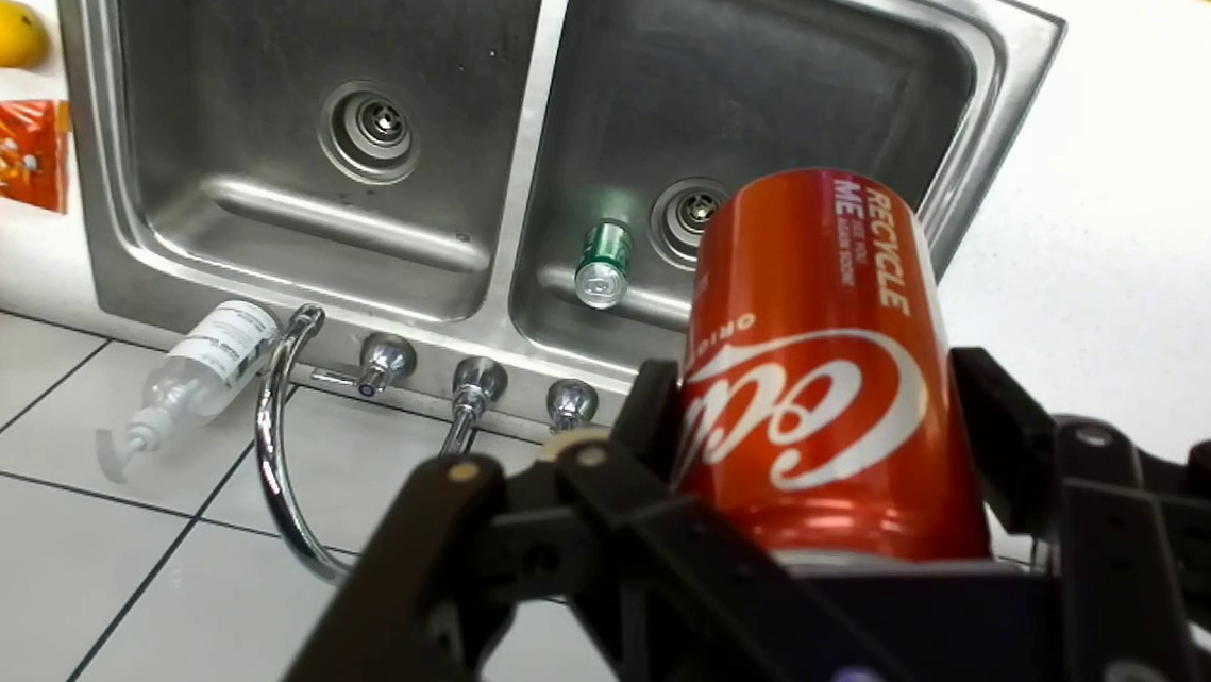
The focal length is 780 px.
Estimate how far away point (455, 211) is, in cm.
89.3
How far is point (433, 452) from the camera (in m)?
0.859
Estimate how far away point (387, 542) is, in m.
0.101
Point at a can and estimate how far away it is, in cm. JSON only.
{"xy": [813, 362], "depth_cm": 13.7}
